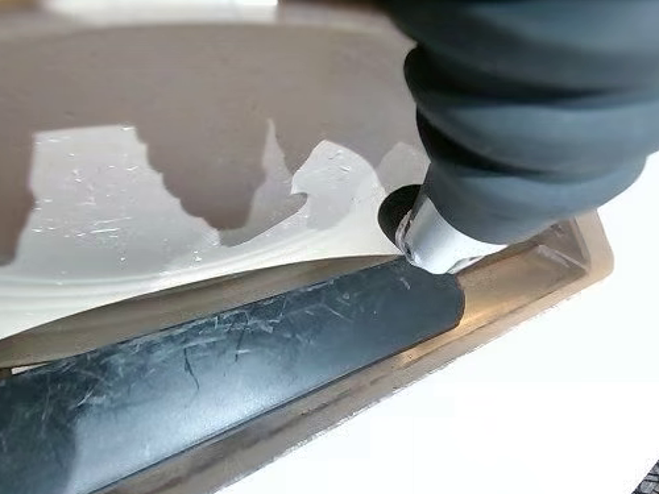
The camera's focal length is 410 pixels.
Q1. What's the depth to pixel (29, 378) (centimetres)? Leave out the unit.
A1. 9.2

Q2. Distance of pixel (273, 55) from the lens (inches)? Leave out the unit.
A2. 4.5

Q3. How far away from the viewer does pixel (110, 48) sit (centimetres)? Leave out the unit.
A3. 9.6

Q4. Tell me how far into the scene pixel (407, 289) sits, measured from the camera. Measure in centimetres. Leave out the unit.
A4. 13.9

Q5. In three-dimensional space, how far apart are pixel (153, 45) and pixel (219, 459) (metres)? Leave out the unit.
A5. 0.107

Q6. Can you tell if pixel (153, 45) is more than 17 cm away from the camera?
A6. nope

